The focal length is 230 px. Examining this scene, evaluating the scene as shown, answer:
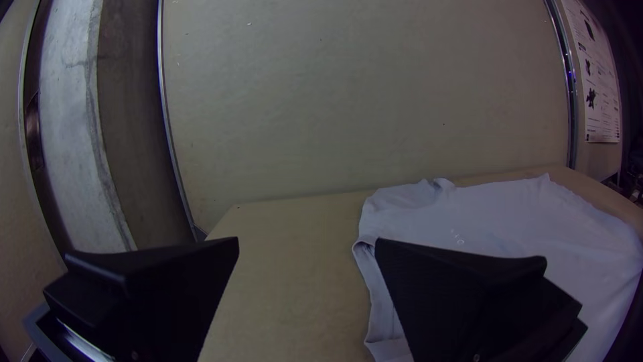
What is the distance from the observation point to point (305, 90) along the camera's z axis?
0.521m

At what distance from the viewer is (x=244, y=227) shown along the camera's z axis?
0.410 metres

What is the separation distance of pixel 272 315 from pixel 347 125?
45.0 cm

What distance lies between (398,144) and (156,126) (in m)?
0.674

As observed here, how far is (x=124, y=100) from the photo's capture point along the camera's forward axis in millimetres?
440

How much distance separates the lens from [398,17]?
0.440 metres

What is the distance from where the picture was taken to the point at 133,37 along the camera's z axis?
0.422 metres

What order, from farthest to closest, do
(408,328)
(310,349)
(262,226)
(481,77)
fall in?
(481,77) > (262,226) > (310,349) > (408,328)

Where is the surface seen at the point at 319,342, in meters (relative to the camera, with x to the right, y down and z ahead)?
(0.012, 0.147, 0.177)

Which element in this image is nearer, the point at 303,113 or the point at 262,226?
the point at 262,226

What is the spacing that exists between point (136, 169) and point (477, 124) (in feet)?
3.061

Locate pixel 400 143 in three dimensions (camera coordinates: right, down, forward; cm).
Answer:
(23.4, -10.1, 54.5)

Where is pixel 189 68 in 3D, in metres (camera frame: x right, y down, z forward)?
(-0.318, -0.314, 0.511)

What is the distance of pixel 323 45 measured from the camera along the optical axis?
0.483 meters

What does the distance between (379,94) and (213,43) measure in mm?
447

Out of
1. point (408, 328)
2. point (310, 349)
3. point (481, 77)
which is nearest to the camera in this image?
point (408, 328)

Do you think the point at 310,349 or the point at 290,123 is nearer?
the point at 310,349

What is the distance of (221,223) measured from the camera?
1.425ft

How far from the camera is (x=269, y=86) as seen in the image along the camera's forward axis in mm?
522

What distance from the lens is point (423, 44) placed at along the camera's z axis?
0.458 meters

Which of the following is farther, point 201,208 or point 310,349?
point 201,208

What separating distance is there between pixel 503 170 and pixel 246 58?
80.5cm

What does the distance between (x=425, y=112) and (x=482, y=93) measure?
212 mm
